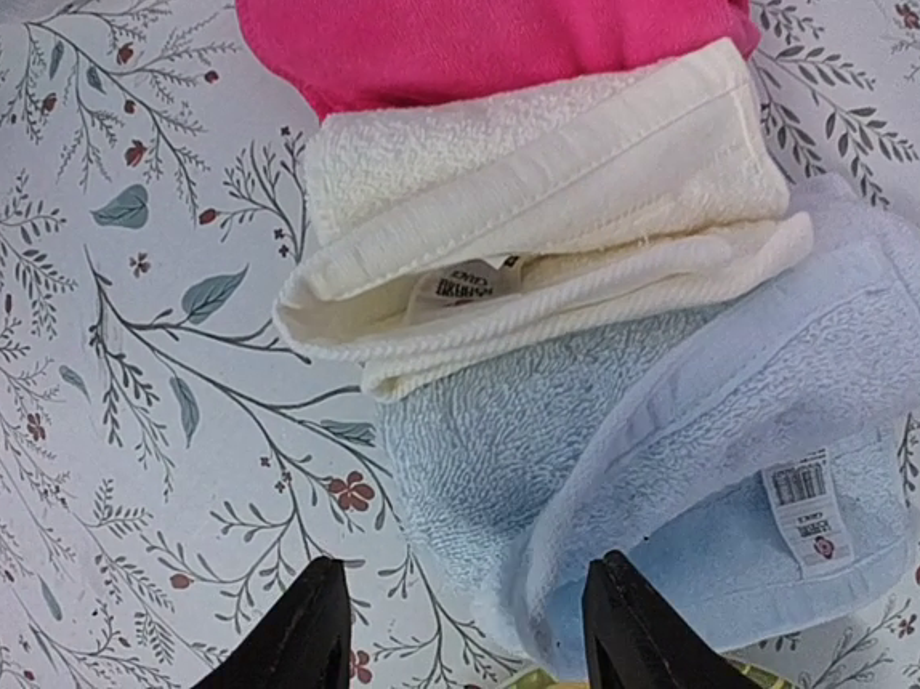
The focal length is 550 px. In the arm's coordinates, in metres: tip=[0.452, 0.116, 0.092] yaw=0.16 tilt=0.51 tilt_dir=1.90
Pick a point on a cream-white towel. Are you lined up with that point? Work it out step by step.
Cream-white towel: pixel (633, 188)
Where the gripper would land: (475, 534)
Error right in the image ~ 0.039 m
Error up in the image ~ 0.081 m
Image right, in the arm's axes = (cos(yaw), sin(yaw)) = (cos(0.16), sin(0.16)) = (0.987, 0.159)
Image up, in the arm's axes = (-sin(yaw), cos(yaw)) = (-0.159, 0.987)
Move = error right * image right + error up * image up = 0.039 * (0.987, 0.159) + 0.081 * (-0.159, 0.987) = (0.026, 0.086) m
Goal = tip + move = (0.452, 0.116) + (0.026, 0.086) = (0.478, 0.202) m
Distance to move = sqrt(0.026**2 + 0.086**2) = 0.090 m
Lined up (within 0.02 m)? 0.090 >= 0.02, so no
